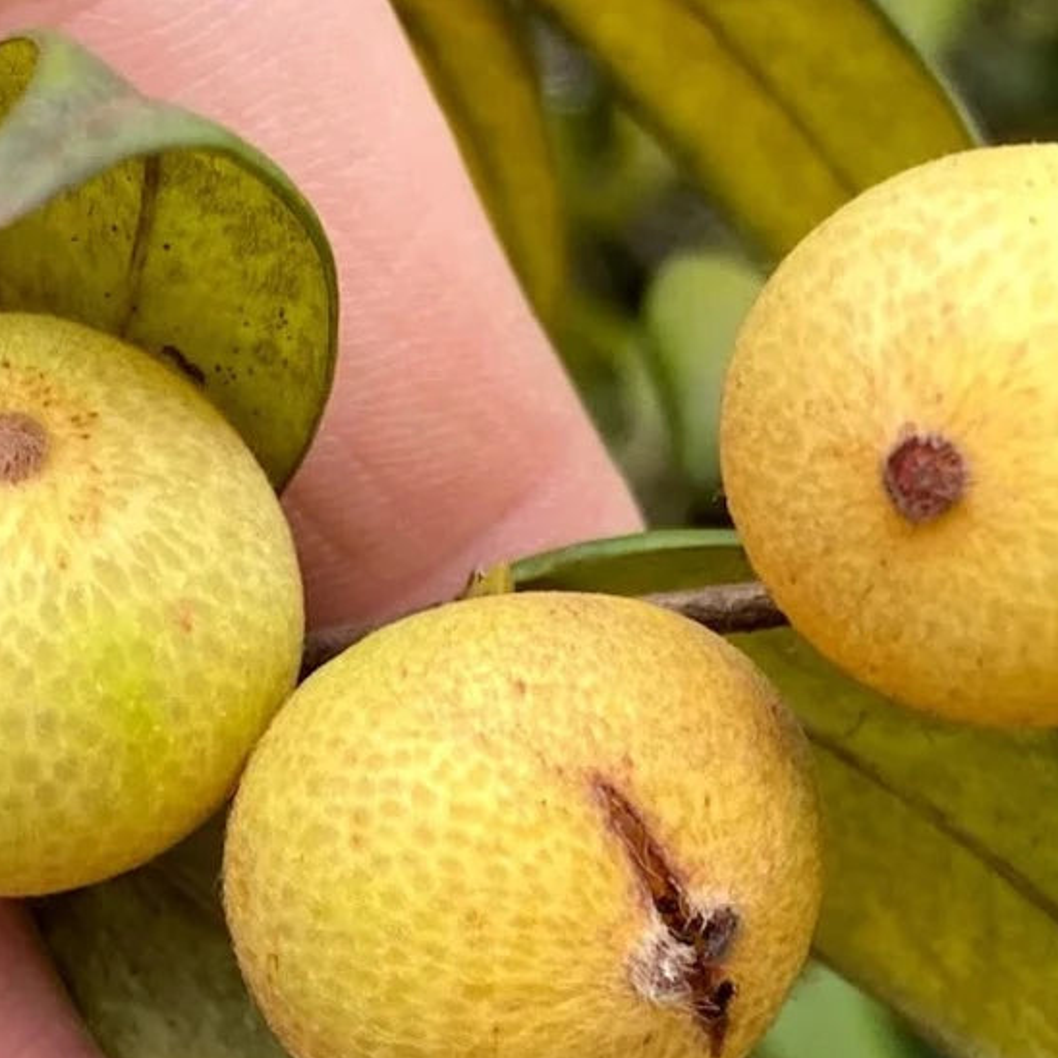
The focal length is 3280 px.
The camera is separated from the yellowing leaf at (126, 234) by 13.1 cm.
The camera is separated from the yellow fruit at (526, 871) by 12.0 cm.
